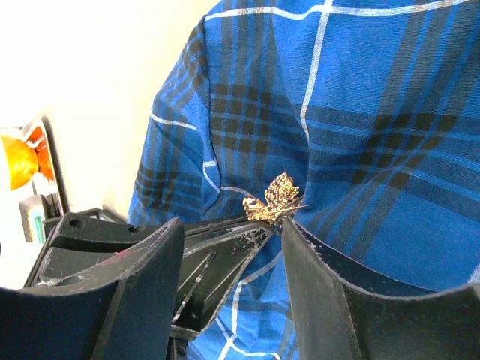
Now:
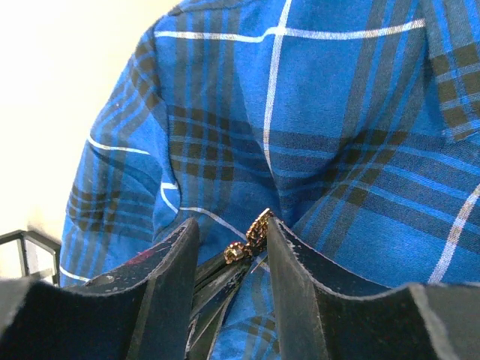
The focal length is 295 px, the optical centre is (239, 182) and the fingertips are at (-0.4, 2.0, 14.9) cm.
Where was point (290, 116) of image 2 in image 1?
[329, 92]
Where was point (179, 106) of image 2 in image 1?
[223, 84]
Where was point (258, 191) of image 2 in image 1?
[290, 164]
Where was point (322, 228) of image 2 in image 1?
[362, 211]
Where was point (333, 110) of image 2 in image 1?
[373, 88]
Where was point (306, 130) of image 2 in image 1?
[343, 107]
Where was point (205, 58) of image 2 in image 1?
[250, 34]
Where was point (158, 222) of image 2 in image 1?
[205, 202]
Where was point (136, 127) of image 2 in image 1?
[184, 104]
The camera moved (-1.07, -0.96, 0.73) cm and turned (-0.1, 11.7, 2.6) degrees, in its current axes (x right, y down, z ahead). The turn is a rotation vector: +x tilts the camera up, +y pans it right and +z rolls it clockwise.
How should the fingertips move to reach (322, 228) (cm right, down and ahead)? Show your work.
Same point in image 1: (362, 211)
Lens distortion: small
Corrected for the turn = (362, 211) rotated by (0.1, -11.7, -2.6) degrees = (297, 205)
Shift in x = 297 − 322 = -25 px
Pixels from centre = 297 − 239 = 58 px
Depth = (focal length × move right − pixels from centre × move ahead) ÷ shift = (295 × (-1.07) − 58 × 0.73) ÷ (-25) = (-315.65 − 42.34) ÷ (-25) = -357.99 ÷ (-25) = 14.3 cm
Right of the camera = (x − centre x) × depth ÷ focal length = (322 − 239) × 14.3 ÷ 295 = 4.0 cm
Down from the camera = (y − centre y) × depth ÷ focal length = (228 − 182) × 14.3 ÷ 295 = 2.2 cm
From the fingertips = (right, down, depth) − fingertips = (4.0, 2.2, 14.3) − (-0.4, 2.0, 14.9) = (4.4, 0.2, -0.6) cm
Would the fingertips close on that exact spot? maybe
